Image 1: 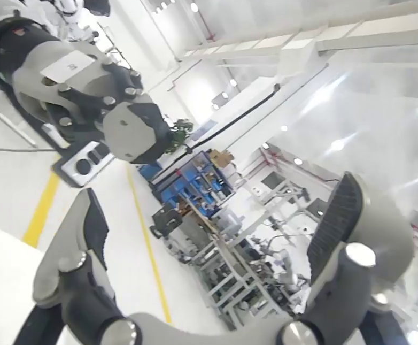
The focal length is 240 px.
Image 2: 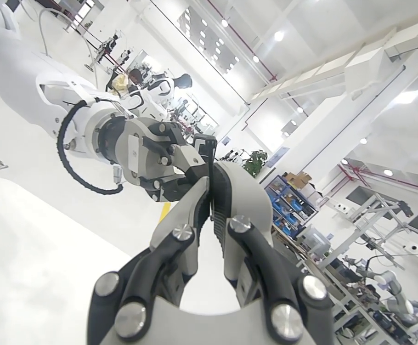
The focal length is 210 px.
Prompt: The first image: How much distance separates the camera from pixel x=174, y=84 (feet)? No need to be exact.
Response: 33

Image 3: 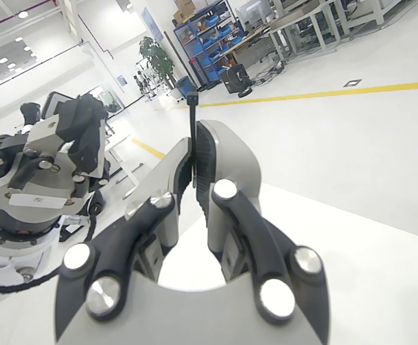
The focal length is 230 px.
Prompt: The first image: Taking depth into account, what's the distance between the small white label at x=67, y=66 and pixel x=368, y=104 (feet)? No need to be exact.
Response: 30

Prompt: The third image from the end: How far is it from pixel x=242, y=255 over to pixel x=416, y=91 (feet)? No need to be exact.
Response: 20

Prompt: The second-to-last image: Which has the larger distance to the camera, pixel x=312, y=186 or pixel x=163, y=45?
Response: pixel x=163, y=45

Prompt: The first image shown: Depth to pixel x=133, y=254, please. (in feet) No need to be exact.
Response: 9

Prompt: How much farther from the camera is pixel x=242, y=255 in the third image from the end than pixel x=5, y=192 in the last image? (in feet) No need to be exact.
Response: 14

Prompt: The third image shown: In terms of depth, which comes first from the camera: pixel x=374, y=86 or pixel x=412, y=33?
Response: pixel x=374, y=86

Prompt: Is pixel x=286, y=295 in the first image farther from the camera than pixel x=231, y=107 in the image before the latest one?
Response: no

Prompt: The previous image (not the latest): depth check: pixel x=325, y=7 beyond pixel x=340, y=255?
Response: yes

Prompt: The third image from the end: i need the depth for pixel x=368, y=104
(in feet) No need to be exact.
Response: 24

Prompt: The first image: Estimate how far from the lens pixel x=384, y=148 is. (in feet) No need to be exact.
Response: 26

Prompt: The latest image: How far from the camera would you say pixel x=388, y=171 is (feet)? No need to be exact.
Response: 4

